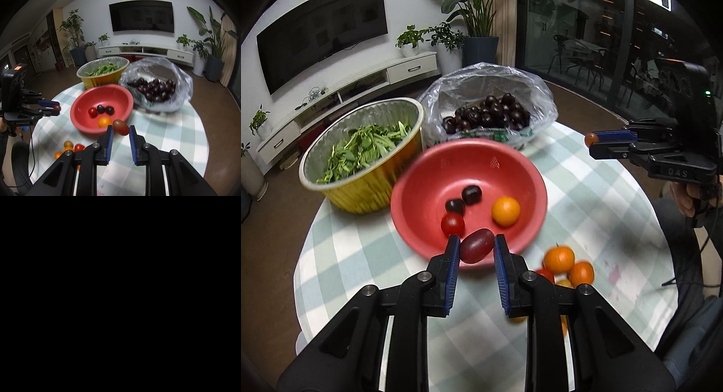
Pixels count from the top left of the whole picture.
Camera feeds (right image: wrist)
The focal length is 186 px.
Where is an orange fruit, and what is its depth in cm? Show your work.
Pixel: (505, 211)
Endpoints: (506, 196), (506, 228)
Size in the image = 228 - 196 = 32 px
True size ≈ 4.2 cm
Distance = focal length × true size / size in the image = 186 × 4.2 / 32 = 24.4 cm
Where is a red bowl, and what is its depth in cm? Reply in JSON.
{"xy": [434, 181], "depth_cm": 28.4}
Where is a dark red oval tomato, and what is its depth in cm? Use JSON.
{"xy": [477, 246], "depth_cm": 11.3}
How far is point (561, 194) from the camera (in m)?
0.29
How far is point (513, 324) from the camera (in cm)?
17.4
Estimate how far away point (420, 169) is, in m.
0.26
